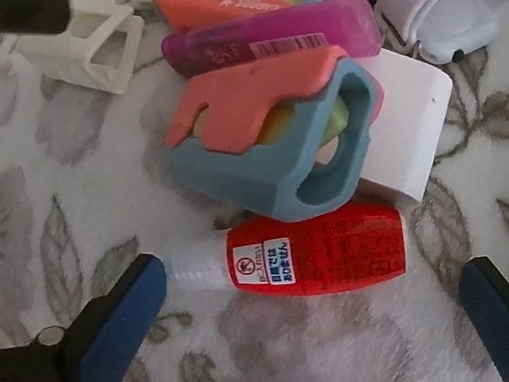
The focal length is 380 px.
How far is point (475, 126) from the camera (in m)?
0.13
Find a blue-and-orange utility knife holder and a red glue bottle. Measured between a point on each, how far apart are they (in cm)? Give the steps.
Blue-and-orange utility knife holder: pixel (274, 181), depth ≈ 7.9 cm
Red glue bottle: pixel (345, 249), depth ≈ 10.1 cm
Gap in the image plane ≈ 2.7 cm
Depth gap = 10.1 - 7.9 = 2.2 cm
Straight-line distance = √(gap in the image plane² + depth gap²) = √(2.7² + 2.2²) = 3.5 cm
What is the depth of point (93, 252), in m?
0.12
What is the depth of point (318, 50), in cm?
8.5
